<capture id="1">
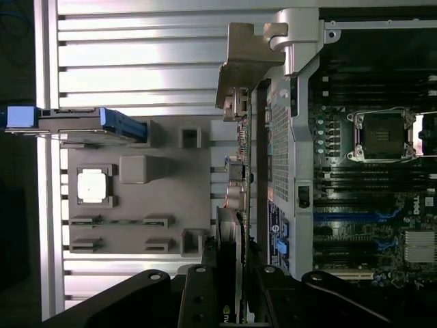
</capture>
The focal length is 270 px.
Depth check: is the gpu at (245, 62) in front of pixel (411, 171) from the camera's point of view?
Yes.
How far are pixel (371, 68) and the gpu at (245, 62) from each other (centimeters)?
~33.3 centimeters.
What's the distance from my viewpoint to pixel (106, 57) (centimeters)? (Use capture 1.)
~41.4 centimeters.
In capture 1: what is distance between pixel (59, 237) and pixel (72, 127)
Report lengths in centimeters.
~24.5 centimeters.
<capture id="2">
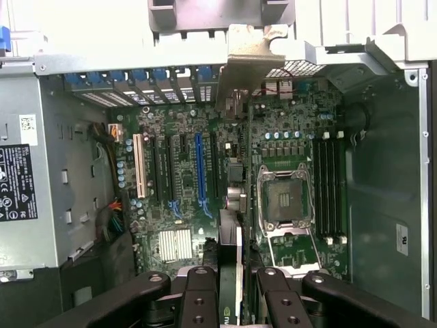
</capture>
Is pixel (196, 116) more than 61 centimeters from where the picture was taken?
No.
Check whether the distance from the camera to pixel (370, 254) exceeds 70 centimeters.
No.
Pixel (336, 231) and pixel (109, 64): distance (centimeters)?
~35.5 centimeters.
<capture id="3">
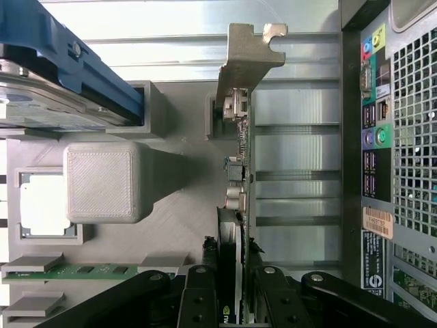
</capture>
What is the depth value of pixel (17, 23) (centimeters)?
~7.7 centimeters.
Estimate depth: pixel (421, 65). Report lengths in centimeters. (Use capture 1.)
~35.8 centimeters.
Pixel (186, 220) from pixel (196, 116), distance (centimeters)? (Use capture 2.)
~14.4 centimeters.
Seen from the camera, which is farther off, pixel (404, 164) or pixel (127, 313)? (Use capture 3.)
Pixel (404, 164).
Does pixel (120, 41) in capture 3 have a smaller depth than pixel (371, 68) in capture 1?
Yes.
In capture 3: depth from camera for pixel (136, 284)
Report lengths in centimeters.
~9.5 centimeters.
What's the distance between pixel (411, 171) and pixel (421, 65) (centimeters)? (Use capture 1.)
~14.5 centimeters.
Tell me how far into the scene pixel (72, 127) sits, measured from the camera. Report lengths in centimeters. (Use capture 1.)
~25.8 centimeters.
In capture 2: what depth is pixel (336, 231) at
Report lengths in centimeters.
~38.4 centimeters.
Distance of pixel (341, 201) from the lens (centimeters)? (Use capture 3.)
~22.2 centimeters.
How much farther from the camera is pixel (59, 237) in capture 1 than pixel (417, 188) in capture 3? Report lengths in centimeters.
26.6 centimeters.
